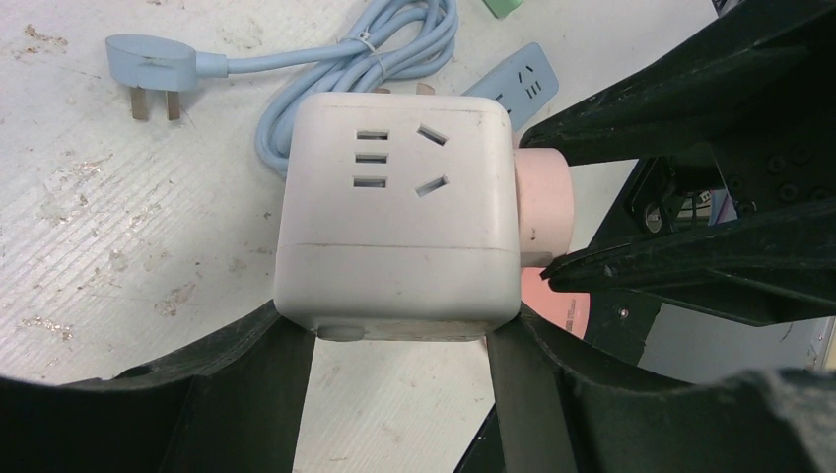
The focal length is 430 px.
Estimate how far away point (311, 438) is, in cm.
25.8
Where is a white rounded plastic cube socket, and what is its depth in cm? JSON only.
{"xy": [398, 251], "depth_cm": 9.4}
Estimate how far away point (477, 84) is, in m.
0.312
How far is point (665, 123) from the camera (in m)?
0.133
